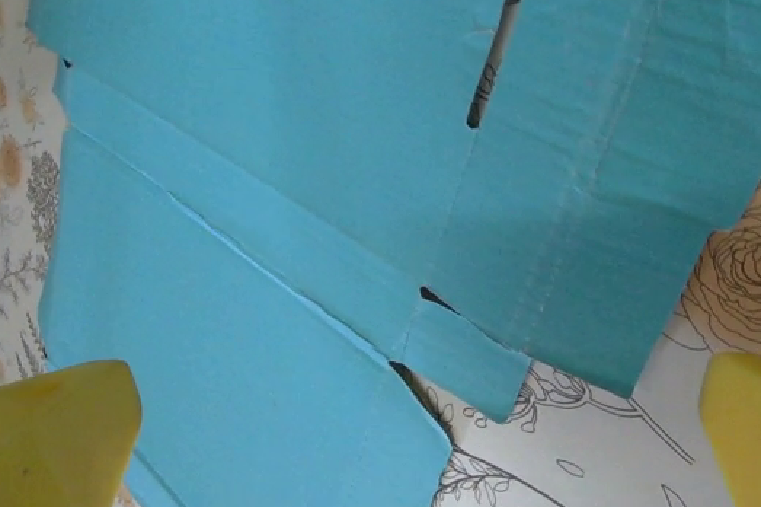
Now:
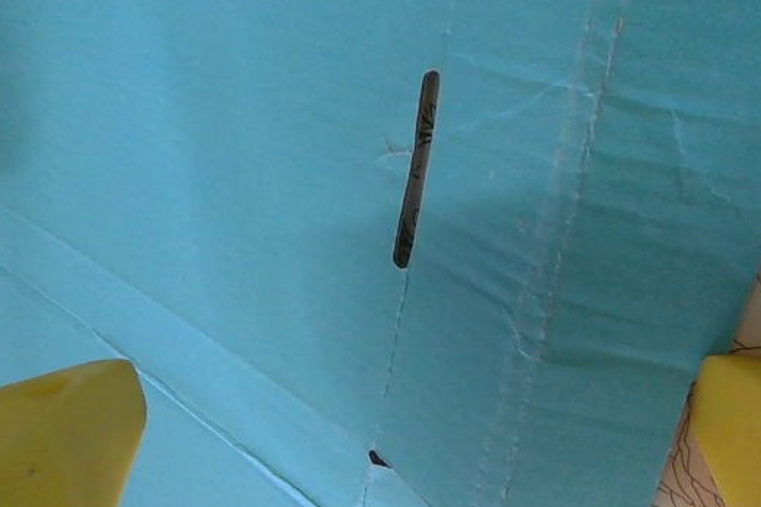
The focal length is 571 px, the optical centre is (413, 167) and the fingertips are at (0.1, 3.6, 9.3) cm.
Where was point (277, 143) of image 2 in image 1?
[370, 22]
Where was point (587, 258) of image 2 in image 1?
[640, 113]
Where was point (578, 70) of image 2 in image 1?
out of view
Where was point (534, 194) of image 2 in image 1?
[603, 59]
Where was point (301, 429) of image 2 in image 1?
[360, 272]
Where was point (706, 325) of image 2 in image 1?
[731, 183]
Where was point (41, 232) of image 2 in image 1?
[130, 102]
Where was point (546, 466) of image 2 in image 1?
[582, 284]
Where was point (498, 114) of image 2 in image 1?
out of view
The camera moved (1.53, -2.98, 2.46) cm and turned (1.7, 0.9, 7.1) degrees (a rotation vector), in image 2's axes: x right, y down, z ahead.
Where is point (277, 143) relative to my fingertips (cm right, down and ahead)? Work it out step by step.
Match in image 1: (370, 22)
Lens distortion: small
With the camera's turn undone = (370, 22) rotated by (-1.7, -0.9, -7.1) degrees = (345, 47)
Parallax in y = 47 - 143 = -96 px
Pixels from centre = 47 - 167 = -120 px
Depth = (focal length * move down - pixels from centre * move ahead) / parallax = (571 * (-2.98) - (-120) * 2.46) / (-96) = (-1701.58 - (-295.2)) / (-96) = -1406.38 / (-96) = 14.6 cm
Right of the camera = (x - centre x) * depth / focal length = (277 - 413) * 14.6 / 571 = -3.5 cm
Down from the camera = (y - centre y) * depth / focal length = (143 - 167) * 14.6 / 571 = -0.6 cm
Offset = (right, down, depth) - fingertips = (-3.5, -0.6, 14.6) - (0.1, 3.6, 9.3) = (-3.6, -4.2, 5.3) cm
Would closing now pinch that exact spot? no
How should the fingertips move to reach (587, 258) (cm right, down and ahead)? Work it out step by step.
Match in image 1: (640, 113)
Lens distortion: small
With the camera's turn undone = (640, 113) rotated by (-1.7, -0.9, -7.1) degrees = (622, 103)
Parallax in y = 103 - 258 = -155 px
Pixels from centre = 103 - 167 = -64 px
Depth = (focal length * move down - pixels from centre * move ahead) / parallax = (571 * (-2.98) - (-64) * 2.46) / (-155) = (-1701.58 - (-157.44)) / (-155) = -1544.14 / (-155) = 10.0 cm
Right of the camera = (x - centre x) * depth / focal length = (587 - 413) * 10.0 / 571 = 3.0 cm
Down from the camera = (y - centre y) * depth / focal length = (258 - 167) * 10.0 / 571 = 1.6 cm
Offset = (right, down, depth) - fingertips = (3.0, 1.6, 10.0) - (0.1, 3.6, 9.3) = (2.9, -2.0, 0.7) cm
Would closing now pinch that exact spot? maybe
